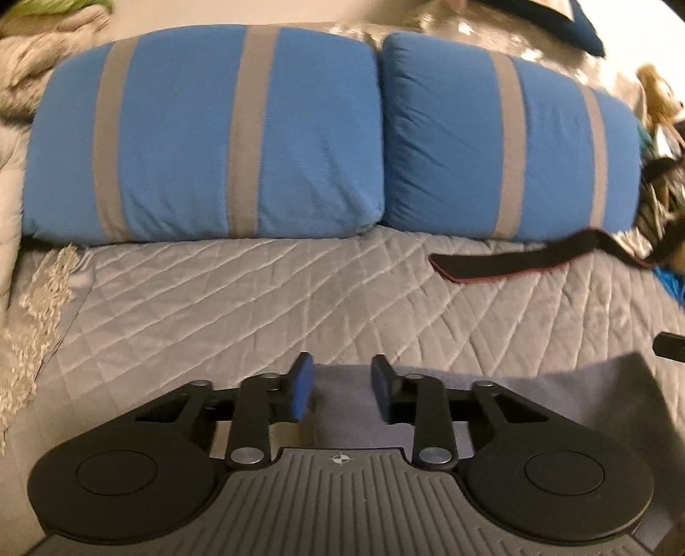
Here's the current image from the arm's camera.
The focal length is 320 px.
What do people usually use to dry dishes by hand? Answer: A dish towel
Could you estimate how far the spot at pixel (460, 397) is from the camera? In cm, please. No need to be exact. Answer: 9 cm
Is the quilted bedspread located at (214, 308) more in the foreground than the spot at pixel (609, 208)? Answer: Yes
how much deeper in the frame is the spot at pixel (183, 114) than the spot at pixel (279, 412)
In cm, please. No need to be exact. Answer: 23 cm
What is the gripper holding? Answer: Nothing visible
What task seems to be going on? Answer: The gripper seems to be about to handle the dark grey cloth in front of it.
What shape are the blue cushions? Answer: They are plump, rounded rectangles.
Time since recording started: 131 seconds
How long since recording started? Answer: 131 seconds
